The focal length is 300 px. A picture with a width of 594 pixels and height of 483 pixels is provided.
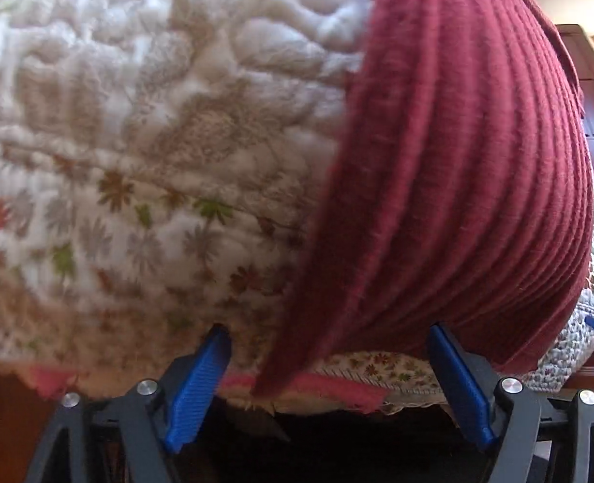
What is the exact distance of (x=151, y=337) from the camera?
96 mm

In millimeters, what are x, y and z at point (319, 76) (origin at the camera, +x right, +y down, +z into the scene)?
(5, -47, 76)

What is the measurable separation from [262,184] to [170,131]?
0.103 feet

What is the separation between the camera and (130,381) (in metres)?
0.100

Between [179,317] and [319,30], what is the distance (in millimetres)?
104

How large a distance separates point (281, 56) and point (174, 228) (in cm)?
5.8

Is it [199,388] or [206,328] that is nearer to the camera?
[199,388]

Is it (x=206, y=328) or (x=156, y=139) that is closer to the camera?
(x=156, y=139)

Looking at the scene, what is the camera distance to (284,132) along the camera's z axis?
80 millimetres

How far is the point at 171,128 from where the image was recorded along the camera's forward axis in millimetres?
73

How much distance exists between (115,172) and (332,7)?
0.269 feet

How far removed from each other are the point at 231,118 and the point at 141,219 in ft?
0.127

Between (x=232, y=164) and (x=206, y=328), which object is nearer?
(x=232, y=164)

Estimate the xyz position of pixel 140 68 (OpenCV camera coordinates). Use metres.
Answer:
(-0.045, -0.048, 0.065)

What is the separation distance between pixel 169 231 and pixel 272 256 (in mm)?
34

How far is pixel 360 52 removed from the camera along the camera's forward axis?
77 mm

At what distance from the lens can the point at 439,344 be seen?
0.307 feet

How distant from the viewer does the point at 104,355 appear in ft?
0.300

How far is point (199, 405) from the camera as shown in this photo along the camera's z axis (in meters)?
0.078

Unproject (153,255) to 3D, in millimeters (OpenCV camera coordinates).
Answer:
(-44, 4, 84)

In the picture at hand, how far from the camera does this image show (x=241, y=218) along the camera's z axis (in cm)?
8.8
